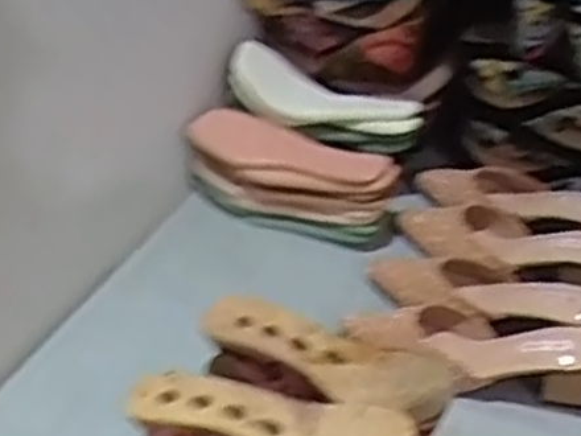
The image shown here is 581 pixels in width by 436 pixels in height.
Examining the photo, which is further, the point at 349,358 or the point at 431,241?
the point at 431,241

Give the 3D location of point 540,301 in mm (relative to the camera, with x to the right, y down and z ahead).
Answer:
(260, 87, 942)

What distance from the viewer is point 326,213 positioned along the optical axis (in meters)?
1.086

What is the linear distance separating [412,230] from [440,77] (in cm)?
20.2

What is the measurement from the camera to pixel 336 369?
2.671ft

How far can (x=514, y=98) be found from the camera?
3.573ft

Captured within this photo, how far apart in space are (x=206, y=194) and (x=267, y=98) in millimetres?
148

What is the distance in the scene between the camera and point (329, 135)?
1.142 meters

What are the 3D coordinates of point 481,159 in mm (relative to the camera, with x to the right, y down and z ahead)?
(249, -76, 1186)

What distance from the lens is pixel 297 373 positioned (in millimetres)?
821

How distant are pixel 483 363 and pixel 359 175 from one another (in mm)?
273

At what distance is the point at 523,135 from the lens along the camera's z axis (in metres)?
1.119

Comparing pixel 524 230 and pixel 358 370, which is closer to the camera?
pixel 358 370

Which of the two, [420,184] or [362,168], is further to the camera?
[420,184]

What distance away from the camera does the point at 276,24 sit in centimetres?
121.8

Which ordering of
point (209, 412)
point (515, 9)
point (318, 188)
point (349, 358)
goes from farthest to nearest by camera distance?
1. point (318, 188)
2. point (515, 9)
3. point (349, 358)
4. point (209, 412)

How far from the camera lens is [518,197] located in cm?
111.2

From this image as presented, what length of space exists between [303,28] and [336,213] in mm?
269

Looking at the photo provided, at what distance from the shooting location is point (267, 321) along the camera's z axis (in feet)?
2.794

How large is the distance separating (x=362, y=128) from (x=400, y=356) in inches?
15.84

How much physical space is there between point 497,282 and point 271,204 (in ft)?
0.942

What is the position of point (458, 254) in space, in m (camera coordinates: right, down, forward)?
(0.196, 0.042, 1.059)

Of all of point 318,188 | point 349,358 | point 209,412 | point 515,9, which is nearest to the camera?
point 209,412
